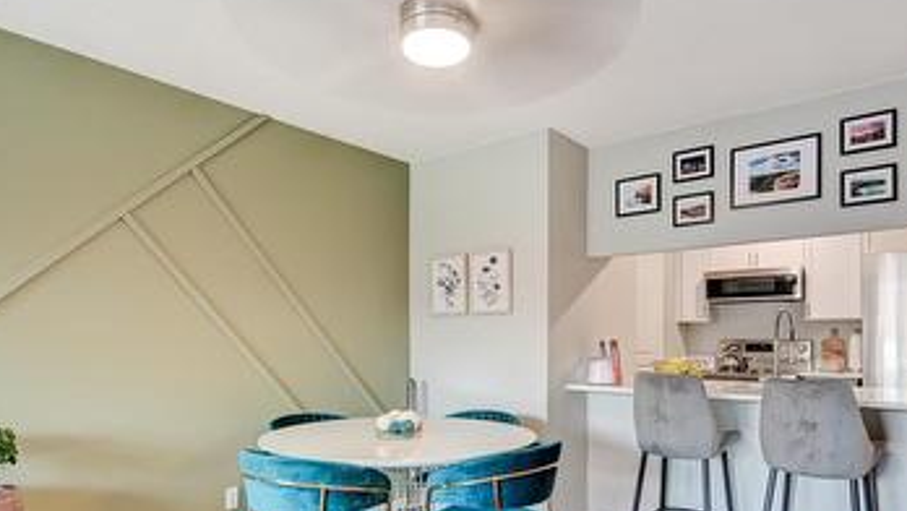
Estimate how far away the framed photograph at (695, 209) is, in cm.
342.9
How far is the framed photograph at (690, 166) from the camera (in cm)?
343.6
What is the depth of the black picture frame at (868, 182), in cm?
293.9
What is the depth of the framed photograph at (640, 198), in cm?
364.6
